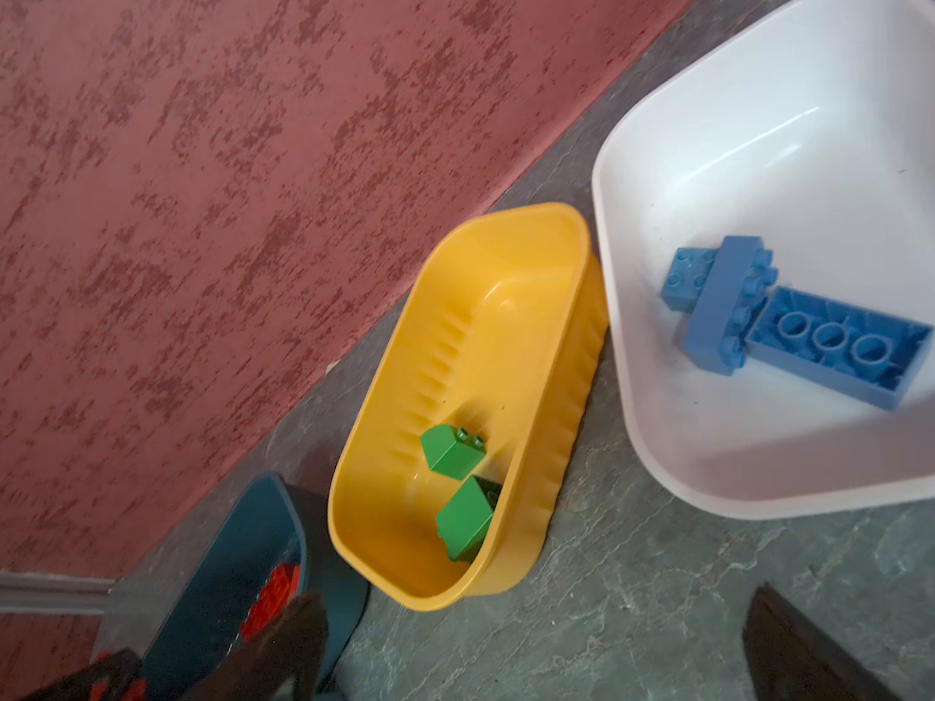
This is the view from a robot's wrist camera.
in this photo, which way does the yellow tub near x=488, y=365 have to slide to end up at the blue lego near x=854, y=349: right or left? right
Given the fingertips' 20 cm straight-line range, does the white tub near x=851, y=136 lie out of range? yes
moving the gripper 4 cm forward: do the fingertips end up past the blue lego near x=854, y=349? no
